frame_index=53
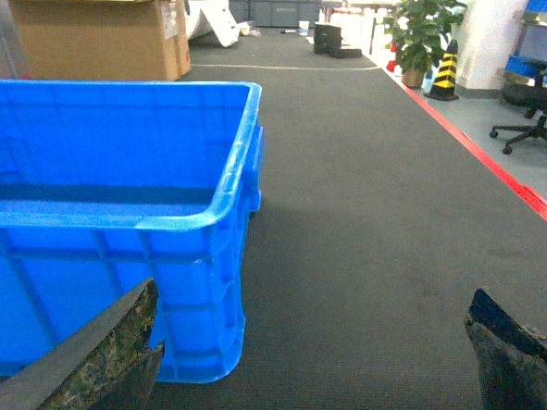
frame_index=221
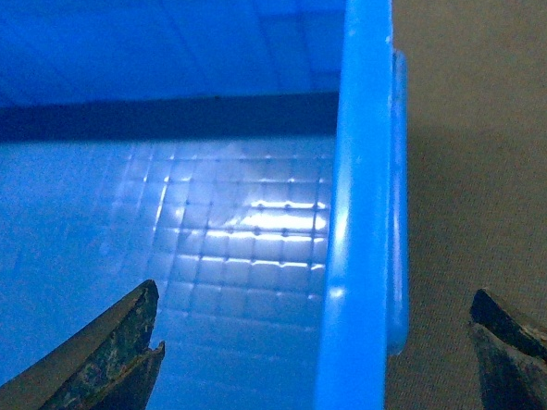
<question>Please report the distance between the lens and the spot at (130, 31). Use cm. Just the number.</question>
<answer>26.8</answer>
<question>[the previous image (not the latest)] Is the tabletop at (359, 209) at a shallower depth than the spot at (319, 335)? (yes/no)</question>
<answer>No</answer>
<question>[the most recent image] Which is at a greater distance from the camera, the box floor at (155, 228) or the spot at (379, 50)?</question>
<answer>box floor at (155, 228)</answer>
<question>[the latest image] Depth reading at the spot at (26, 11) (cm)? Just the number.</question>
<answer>26.4</answer>
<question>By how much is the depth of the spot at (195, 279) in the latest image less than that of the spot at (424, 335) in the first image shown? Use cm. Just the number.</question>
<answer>8.0</answer>
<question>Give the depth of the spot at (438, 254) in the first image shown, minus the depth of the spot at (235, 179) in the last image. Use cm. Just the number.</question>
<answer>15.8</answer>
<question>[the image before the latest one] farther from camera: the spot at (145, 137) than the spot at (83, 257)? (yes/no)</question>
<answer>Yes</answer>
